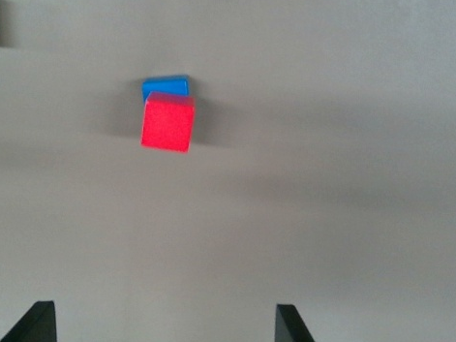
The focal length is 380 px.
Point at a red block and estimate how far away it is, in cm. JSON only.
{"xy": [168, 112], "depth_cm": 37.1}
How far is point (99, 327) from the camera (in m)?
0.600
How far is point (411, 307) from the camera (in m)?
0.588
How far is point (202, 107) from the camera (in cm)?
46.3
